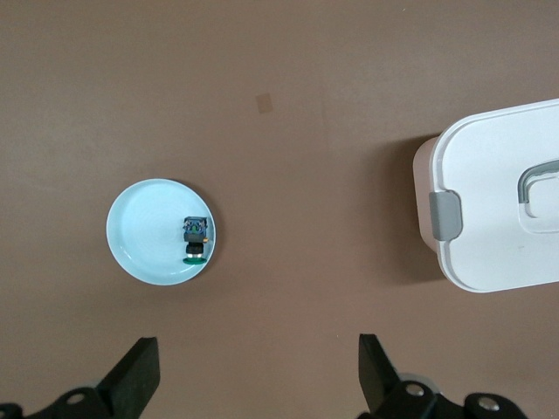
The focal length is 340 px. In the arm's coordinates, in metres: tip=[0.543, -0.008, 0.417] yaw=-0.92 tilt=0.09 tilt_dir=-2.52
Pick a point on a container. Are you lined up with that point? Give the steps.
Container: pixel (507, 210)
Going straight down, the gripper lands at: (276, 204)
Gap right in the picture ≈ 0.300 m
Gap up in the picture ≈ 0.009 m
Picture right, in the arm's axes = (cos(yaw), sin(yaw)) = (cos(-0.92), sin(-0.92)) = (0.606, -0.796)
Picture up, in the arm's axes = (-sin(yaw), cos(yaw)) = (0.796, 0.606)
Move = gap right × picture right + gap up × picture up = 0.300 × (0.606, -0.796) + 0.009 × (0.796, 0.606) = (0.189, -0.233) m
New position = tip + move = (0.543, -0.008) + (0.189, -0.233) = (0.732, -0.241) m
Distance to move = √(0.189² + (-0.233)²) = 0.300 m
Lined up (within 0.02 m)? 0.300 ≥ 0.02, so no
